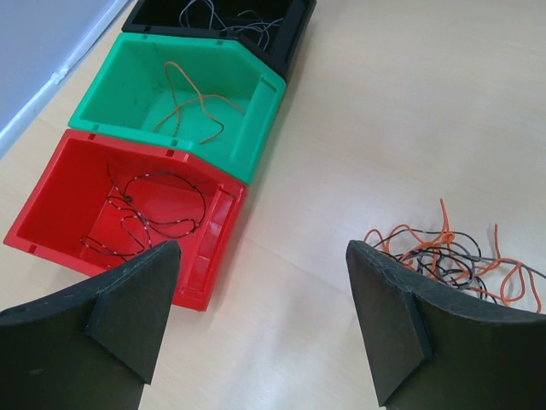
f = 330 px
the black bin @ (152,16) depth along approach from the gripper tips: 32 centimeters.
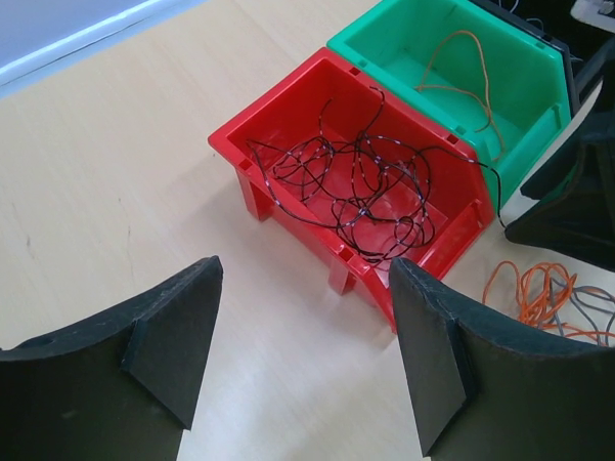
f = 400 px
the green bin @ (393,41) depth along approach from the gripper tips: 28 centimeters.
